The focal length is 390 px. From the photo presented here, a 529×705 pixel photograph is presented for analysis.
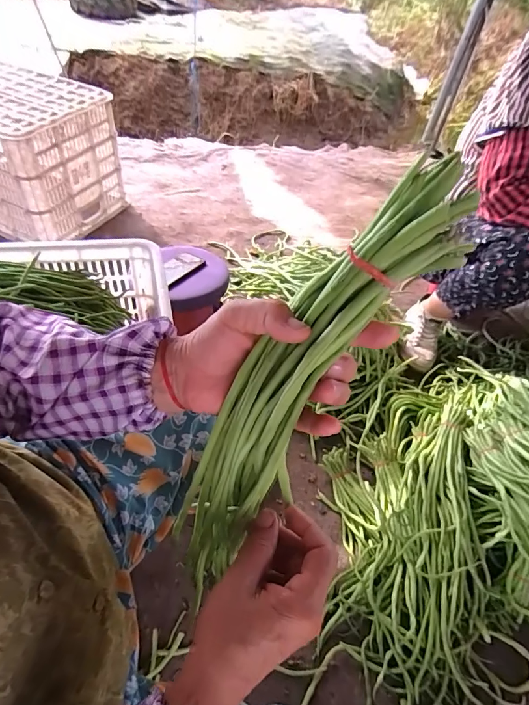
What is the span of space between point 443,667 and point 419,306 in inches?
33.93

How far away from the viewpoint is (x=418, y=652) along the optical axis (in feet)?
2.05

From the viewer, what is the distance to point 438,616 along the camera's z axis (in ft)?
2.12

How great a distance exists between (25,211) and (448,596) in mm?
1392

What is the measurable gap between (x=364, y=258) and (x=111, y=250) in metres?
0.67

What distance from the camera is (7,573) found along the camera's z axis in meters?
0.21

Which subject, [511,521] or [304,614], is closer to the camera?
[304,614]

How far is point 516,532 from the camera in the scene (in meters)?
0.68

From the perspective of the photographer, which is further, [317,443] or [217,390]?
[317,443]

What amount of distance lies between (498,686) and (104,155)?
163.2 centimetres

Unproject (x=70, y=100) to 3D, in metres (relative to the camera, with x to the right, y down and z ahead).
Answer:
(-0.549, -0.681, 1.168)

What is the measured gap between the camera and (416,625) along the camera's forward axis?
64.3cm

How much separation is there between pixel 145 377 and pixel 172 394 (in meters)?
0.02

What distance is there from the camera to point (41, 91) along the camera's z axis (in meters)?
1.19

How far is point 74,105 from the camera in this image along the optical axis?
45.73 inches

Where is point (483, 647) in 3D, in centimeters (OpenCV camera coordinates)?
(39.3, 53.6, 66.4)

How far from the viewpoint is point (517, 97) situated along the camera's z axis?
89.1cm

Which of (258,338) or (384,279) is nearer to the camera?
(384,279)

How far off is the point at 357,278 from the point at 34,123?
118.1cm

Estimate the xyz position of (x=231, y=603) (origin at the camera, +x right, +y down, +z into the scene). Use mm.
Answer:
(-21, 160, 223)

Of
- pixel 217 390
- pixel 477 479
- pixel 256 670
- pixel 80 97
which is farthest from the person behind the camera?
pixel 80 97

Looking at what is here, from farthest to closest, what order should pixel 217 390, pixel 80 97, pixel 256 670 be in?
pixel 80 97 > pixel 217 390 > pixel 256 670

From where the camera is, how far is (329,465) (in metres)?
0.87
